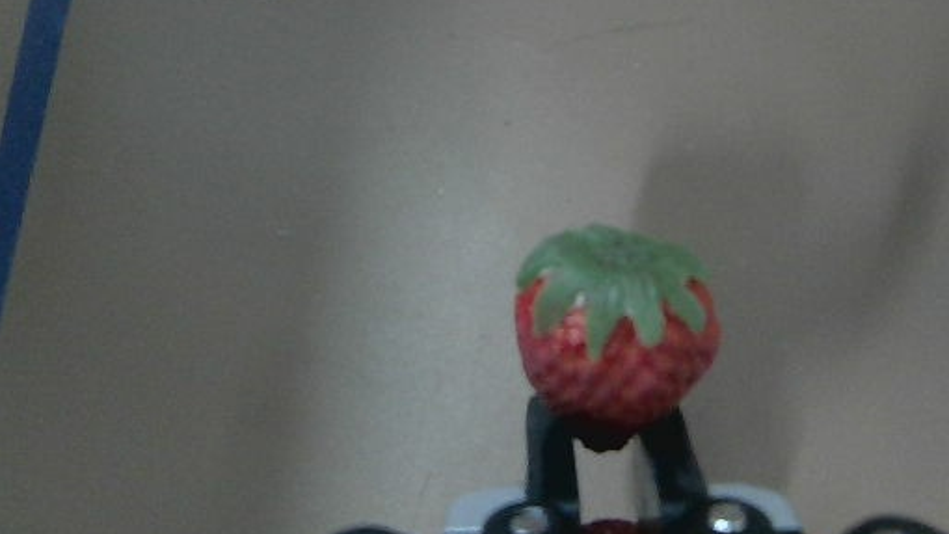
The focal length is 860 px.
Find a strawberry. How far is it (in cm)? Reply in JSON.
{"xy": [618, 332], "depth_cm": 13.0}
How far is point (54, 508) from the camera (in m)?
0.19
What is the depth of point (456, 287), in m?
0.18
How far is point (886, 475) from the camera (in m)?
0.17
